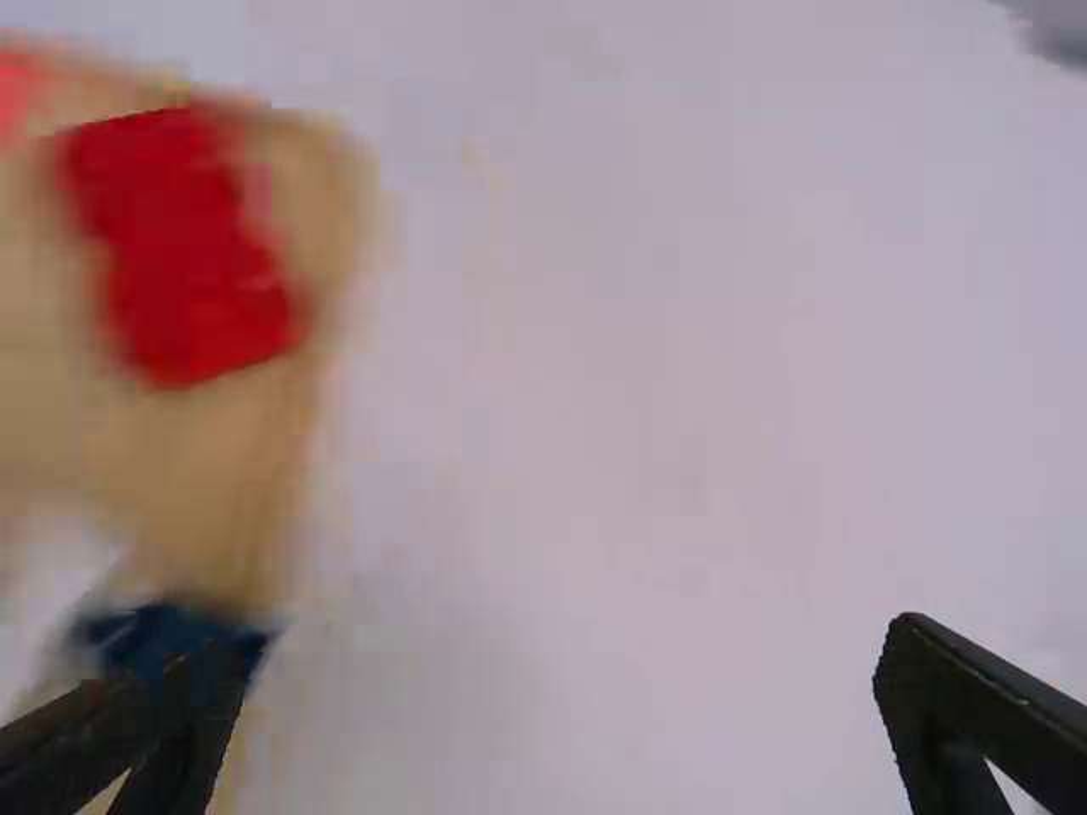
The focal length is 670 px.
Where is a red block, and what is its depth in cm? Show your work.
Pixel: (189, 255)
Endpoints: (138, 112), (216, 376)
Size in the image = √((216 - 138)² + (376 - 112)²) = 275 px
Real size ≈ 9.8 cm
Distance = focal length × real size / size in the image = 670 × 9.8 / 275 = 23.9 cm
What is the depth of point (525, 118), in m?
0.286
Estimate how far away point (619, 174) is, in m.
0.289
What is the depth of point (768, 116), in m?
0.316
